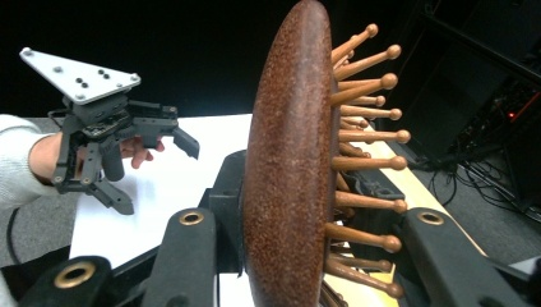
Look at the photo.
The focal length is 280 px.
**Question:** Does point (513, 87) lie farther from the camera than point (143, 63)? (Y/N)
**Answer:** Y

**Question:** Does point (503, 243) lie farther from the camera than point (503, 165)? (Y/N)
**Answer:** N

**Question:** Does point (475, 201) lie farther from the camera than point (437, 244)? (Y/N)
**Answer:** Y

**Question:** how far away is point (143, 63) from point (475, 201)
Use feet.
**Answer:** 5.9 ft

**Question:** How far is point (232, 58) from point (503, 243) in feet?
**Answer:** 5.2 ft

